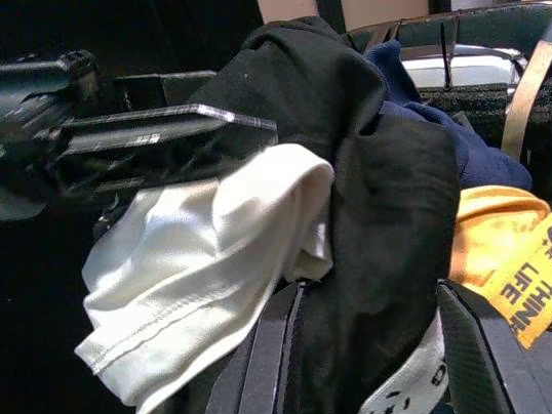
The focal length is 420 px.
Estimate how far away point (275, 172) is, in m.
0.141
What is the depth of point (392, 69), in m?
0.315
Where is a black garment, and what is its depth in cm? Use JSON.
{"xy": [294, 76], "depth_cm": 17.8}
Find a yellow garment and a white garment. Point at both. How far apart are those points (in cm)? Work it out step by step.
Yellow garment: pixel (518, 255), depth: about 20.3 cm
White garment: pixel (181, 277), depth: about 14.7 cm
Offset across the image: about 14.5 cm
Depth offset = 20.3 - 14.7 = 5.6 cm
Distance = sqrt(offset across the image^2 + depth offset^2) = sqrt(14.5^2 + 5.6^2) = 15.5 cm
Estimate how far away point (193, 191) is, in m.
0.145
